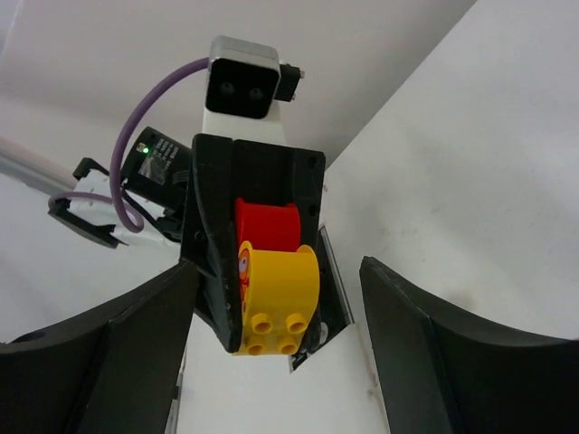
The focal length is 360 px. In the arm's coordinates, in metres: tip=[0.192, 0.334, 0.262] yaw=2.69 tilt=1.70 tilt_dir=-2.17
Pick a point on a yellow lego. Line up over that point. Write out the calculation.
Yellow lego: at (279, 289)
Spot straight below the gripper: (547, 419)
Error right in the image ≈ -0.010 m
Error up in the image ≈ -0.003 m
Image right, in the arm's axes = (cos(yaw), sin(yaw)) = (cos(2.69), sin(2.69)) = (-0.900, 0.436)
Image up, in the arm's axes = (-sin(yaw), cos(yaw)) = (-0.436, -0.900)
Move = error right × image right + error up × image up = -0.010 × (-0.900, 0.436) + (-0.003) × (-0.436, -0.900) = (0.010, -0.002) m
New position = tip + move = (0.192, 0.334) + (0.010, -0.002) = (0.202, 0.332) m
Distance to move = √(0.010² + (-0.002)²) = 0.010 m
Lined up before the move (within 0.02 m)? 0.010 < 0.02, so yes
